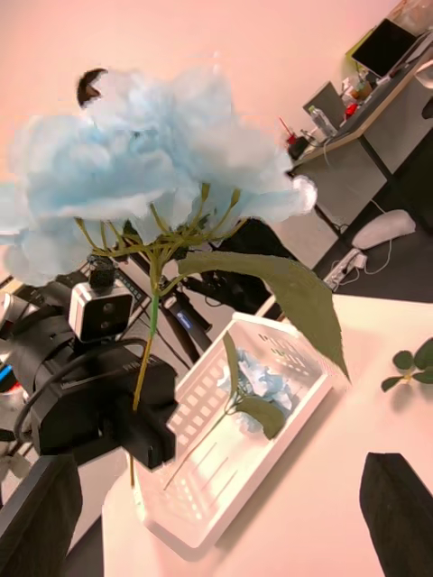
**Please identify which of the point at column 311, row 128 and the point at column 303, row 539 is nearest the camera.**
point at column 303, row 539

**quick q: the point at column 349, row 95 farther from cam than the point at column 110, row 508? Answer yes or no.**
Yes

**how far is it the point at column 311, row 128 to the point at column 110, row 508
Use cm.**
247.6

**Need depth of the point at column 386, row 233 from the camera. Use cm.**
215.9

